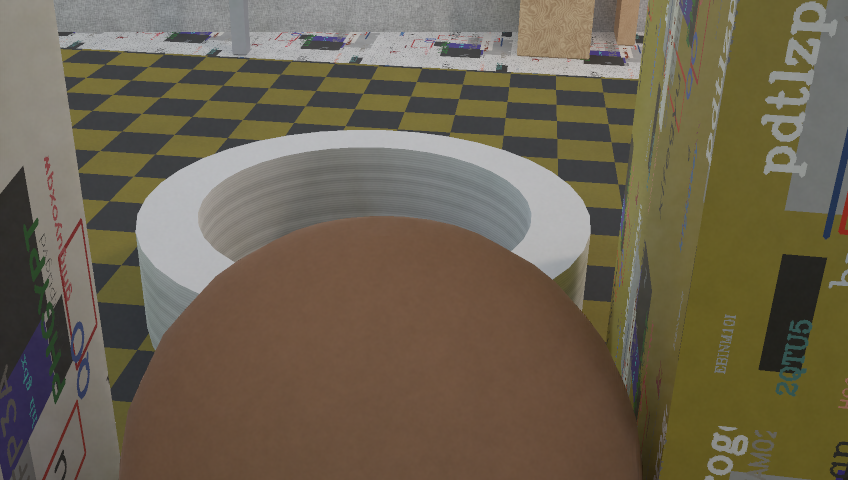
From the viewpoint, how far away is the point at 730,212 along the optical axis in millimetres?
100

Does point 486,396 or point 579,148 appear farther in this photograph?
point 579,148

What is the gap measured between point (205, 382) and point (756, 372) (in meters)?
0.06

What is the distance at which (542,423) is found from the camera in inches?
4.04

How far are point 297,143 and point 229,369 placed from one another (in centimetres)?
16.2

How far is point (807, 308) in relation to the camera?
103mm

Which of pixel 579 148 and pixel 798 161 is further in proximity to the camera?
pixel 579 148

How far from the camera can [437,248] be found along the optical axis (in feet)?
0.38

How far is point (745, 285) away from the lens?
0.338ft

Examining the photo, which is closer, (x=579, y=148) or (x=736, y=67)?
(x=736, y=67)

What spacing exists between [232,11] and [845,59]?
2588 mm

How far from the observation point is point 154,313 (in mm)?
206

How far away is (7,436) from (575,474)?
0.219 ft

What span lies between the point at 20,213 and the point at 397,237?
1.87 inches

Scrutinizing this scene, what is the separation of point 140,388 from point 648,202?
0.08 m

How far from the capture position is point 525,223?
0.763ft

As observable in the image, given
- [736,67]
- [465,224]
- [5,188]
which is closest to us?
[736,67]

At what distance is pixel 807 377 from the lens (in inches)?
4.20

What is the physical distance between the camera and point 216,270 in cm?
19.6

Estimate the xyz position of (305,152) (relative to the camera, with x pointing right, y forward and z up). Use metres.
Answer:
(-0.031, 0.255, 0.023)

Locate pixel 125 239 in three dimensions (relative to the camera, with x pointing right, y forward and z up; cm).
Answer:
(-8.0, 26.1, 0.0)

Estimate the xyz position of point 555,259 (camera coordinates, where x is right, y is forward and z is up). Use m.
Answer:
(0.027, 0.204, -0.004)

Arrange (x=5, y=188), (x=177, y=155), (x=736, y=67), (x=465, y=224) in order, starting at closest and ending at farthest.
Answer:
1. (x=736, y=67)
2. (x=5, y=188)
3. (x=465, y=224)
4. (x=177, y=155)
